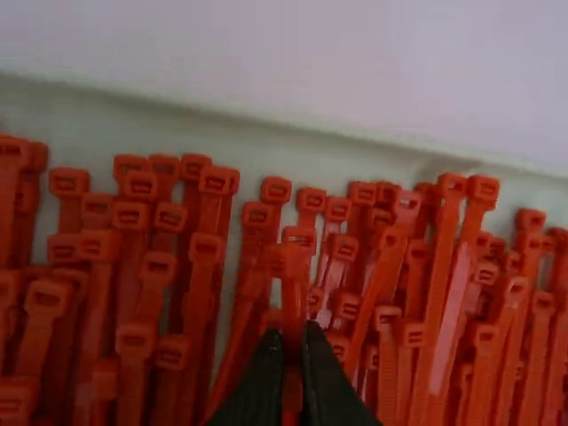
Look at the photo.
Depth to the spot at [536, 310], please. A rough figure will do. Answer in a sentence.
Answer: Relative to the camera, the spot at [536, 310] sits at a depth of 5 inches.
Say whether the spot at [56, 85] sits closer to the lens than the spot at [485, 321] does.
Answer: Yep.
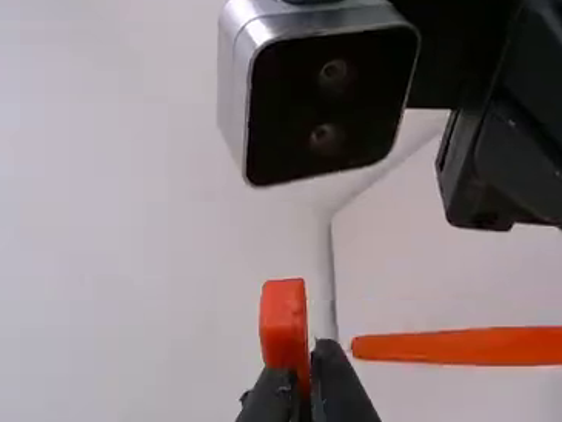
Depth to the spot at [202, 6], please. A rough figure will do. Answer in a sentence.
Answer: Relative to the camera, the spot at [202, 6] sits at a depth of 35 inches.
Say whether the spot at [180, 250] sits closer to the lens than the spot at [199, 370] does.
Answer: Nope.
